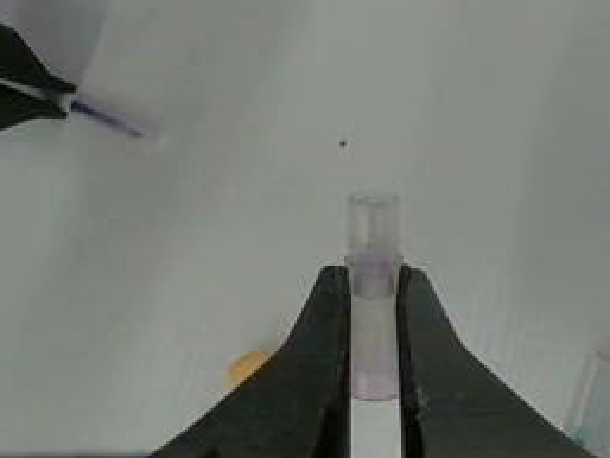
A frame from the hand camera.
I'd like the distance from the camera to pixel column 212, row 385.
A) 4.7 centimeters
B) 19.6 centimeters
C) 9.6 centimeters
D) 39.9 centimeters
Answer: D
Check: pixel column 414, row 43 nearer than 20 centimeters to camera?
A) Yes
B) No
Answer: B
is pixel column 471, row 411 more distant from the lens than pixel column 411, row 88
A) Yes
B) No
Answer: B
